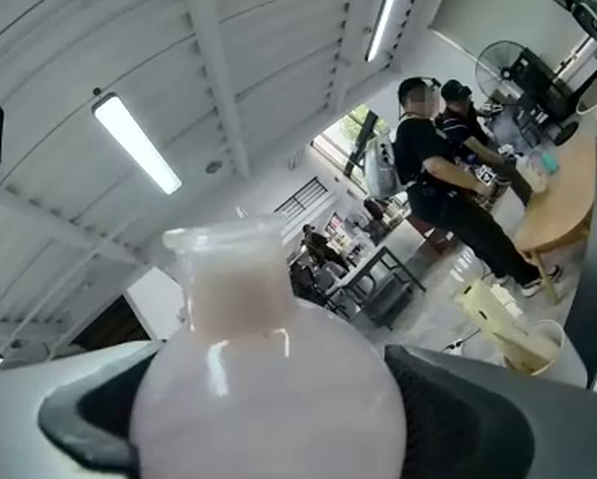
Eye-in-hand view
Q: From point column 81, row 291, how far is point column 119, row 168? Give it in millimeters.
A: They're about 2103 millimeters apart.
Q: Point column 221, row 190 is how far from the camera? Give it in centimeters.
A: Around 334.7 centimeters.
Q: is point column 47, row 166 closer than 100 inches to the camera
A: Yes.
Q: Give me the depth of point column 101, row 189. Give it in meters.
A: 1.820 meters or so.
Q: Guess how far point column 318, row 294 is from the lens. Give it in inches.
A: The camera is 144.9 inches from point column 318, row 294.
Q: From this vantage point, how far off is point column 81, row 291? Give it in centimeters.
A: Roughly 261.5 centimeters from the viewpoint.
